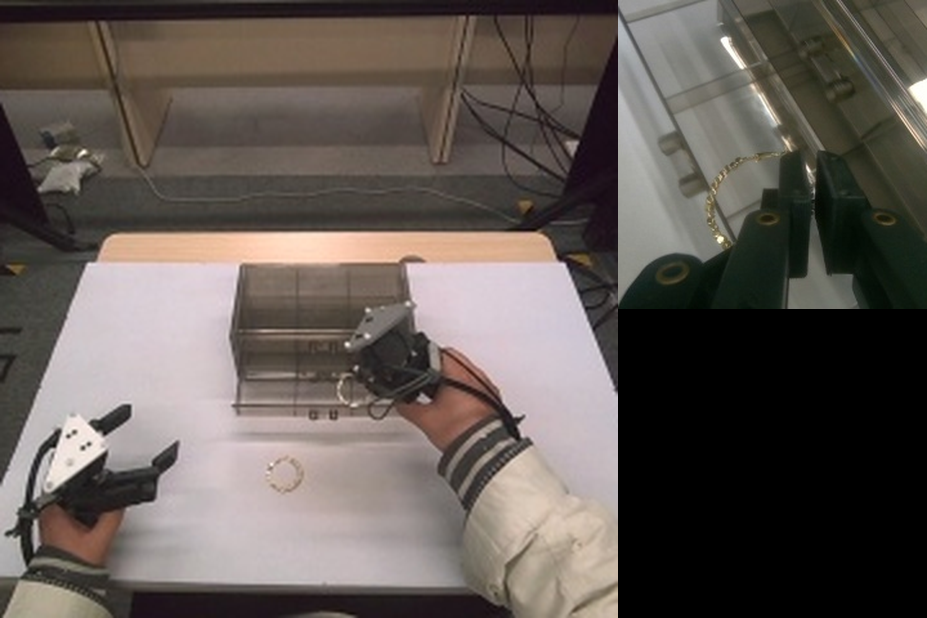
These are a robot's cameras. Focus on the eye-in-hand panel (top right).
**Question:** Give me the range from the camera to the point at x=747, y=240. Roughly is fine.
**Answer:** Roughly 61 mm from the viewpoint.

**Question:** Which lies at a shorter distance from the camera: the point at x=636, y=77 or the point at x=805, y=75?
**Answer:** The point at x=805, y=75 sits closer.

**Question:** From the camera, how far is the point at x=683, y=216? Roughly is fine.
**Answer:** I'd estimate 179 mm.

**Question:** The point at x=636, y=77 from the point at x=743, y=157, distance? Roughly is fine.
**Answer:** Straight line: 98 mm.

**Question:** I'm wondering how far the point at x=747, y=240 is from the point at x=739, y=201. Roughly is fine.
**Answer:** ~131 mm

